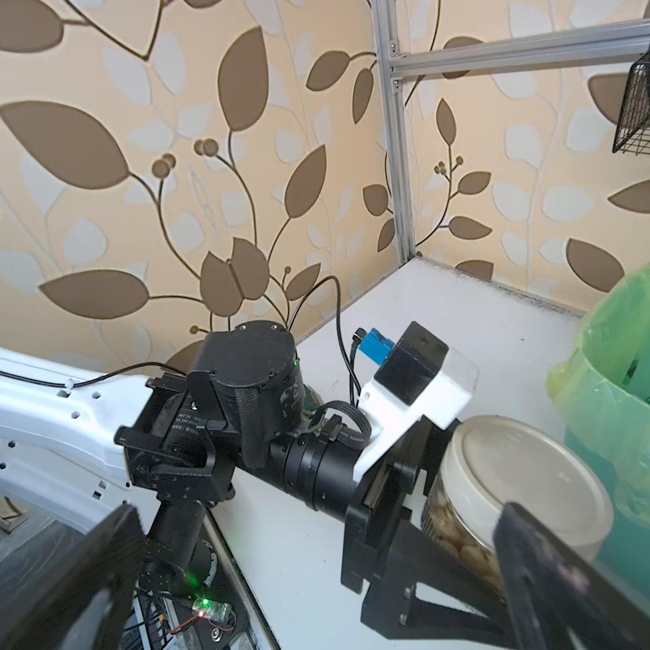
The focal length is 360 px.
Query: Report the distance the flat beige lid at (521, 478) lies ahead of the fingertips along the gripper's heading. In mm, please.
Result: 76 mm
Query: Tell me if the tool tip is pointed at the flat beige lid at (521, 478) with no more than 50 mm of miss. True or false?
Result: False
